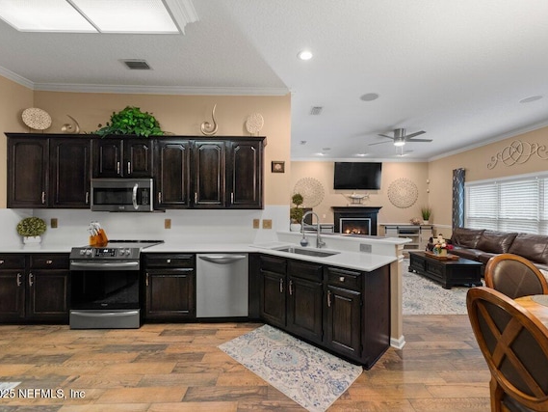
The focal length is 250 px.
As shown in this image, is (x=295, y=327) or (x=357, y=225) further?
(x=357, y=225)

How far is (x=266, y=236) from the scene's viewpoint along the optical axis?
12.2ft

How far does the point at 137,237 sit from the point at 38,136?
174 centimetres

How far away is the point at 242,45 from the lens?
8.84ft

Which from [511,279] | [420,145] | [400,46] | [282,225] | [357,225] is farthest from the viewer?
[357,225]

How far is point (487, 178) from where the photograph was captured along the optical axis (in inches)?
228

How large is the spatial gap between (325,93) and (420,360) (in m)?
3.43

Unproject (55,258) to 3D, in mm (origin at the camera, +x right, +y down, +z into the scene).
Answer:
(-2577, 613, 3139)

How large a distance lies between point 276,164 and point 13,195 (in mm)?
3376

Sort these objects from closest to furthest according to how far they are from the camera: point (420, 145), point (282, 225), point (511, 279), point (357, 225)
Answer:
point (511, 279) < point (282, 225) < point (420, 145) < point (357, 225)

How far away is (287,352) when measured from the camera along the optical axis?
247cm

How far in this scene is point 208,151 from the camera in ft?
11.2

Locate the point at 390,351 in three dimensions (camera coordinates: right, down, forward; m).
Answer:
(1.18, 1.47, 2.50)

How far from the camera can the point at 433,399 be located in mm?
1851

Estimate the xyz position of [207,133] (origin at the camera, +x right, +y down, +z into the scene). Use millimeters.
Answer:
(-934, -1031, 3653)

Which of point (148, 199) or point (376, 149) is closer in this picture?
point (148, 199)

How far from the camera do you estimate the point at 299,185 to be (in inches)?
320

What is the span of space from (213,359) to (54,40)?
3.57m

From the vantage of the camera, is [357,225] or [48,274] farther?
[357,225]

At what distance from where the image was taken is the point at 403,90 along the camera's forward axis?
3.47 m

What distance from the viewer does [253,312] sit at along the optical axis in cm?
314

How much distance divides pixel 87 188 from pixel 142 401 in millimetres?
2664

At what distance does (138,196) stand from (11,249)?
1521 millimetres
